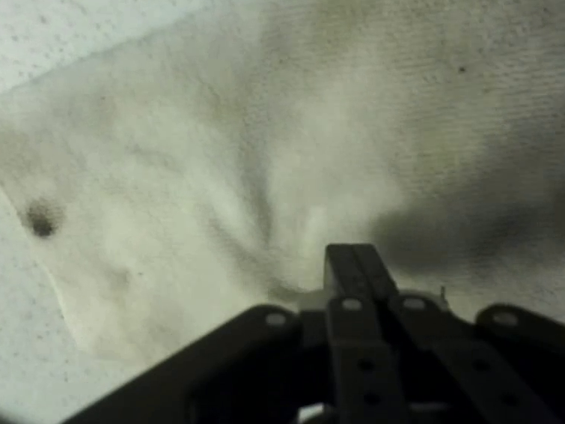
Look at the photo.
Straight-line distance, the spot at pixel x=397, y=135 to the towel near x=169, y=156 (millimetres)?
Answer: ~79 millimetres
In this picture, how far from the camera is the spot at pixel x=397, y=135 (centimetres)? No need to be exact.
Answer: ~18 centimetres
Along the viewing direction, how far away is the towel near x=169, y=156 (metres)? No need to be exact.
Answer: ~0.19 metres
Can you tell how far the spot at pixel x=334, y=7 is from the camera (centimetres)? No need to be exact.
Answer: ~16 centimetres
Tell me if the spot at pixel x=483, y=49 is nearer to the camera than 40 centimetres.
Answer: yes
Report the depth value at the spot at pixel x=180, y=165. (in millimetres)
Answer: ~196 millimetres
